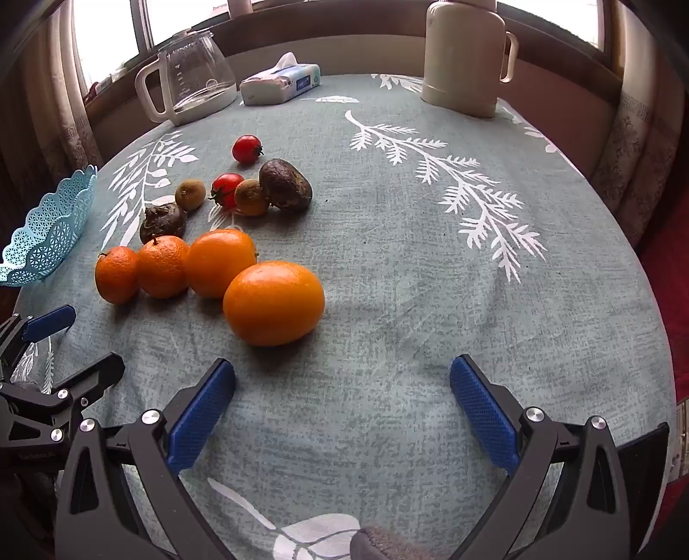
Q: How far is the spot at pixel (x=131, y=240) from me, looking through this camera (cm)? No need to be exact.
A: The spot at pixel (x=131, y=240) sits about 18 cm away.
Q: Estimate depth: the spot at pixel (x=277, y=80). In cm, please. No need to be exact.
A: Approximately 31 cm.
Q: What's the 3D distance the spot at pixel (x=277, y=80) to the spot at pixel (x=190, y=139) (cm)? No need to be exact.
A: About 16 cm.
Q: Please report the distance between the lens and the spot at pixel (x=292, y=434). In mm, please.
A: It's about 93 mm away.
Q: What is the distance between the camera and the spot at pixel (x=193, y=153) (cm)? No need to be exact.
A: It's 26 cm away.
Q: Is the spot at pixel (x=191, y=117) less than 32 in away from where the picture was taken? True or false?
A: True.
